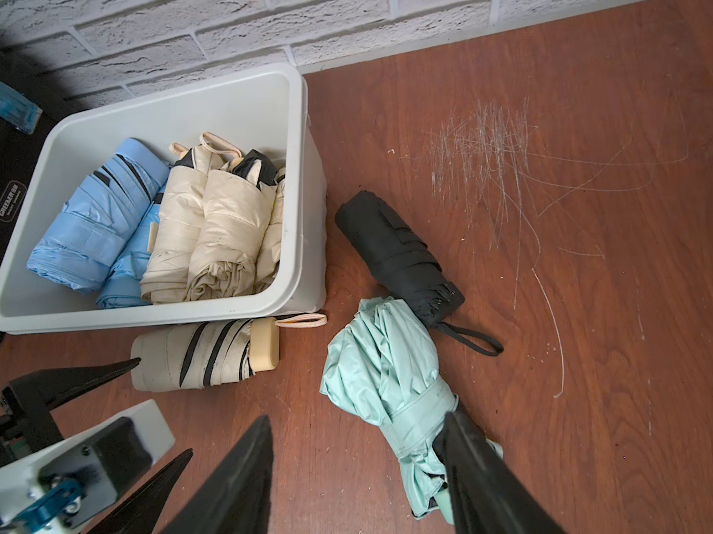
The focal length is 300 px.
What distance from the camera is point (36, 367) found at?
1.353 ft

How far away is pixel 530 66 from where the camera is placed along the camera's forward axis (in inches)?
14.86

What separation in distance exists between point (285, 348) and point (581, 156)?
39.1 centimetres

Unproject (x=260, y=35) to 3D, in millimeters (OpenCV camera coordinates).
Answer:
(-145, -325, 447)

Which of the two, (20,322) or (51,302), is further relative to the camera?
(51,302)

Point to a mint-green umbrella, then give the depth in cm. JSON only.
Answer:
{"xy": [383, 370], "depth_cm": 25.4}

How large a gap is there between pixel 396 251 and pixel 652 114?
12.94 inches

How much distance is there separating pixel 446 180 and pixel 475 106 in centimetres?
10.6

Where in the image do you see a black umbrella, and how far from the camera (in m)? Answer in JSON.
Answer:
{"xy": [392, 249], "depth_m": 0.299}

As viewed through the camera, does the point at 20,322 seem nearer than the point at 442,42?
Yes

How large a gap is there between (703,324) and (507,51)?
1.176 feet

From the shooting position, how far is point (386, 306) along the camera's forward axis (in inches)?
10.81

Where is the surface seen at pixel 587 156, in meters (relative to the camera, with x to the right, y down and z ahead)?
(0.259, -0.116, 0.330)

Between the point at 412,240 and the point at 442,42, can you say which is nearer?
the point at 412,240

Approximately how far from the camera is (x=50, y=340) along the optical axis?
420 mm

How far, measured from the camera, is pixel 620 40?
36.2 centimetres

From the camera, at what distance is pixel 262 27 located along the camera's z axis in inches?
17.21

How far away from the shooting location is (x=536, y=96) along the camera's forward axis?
0.36 m

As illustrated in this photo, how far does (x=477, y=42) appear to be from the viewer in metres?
0.41
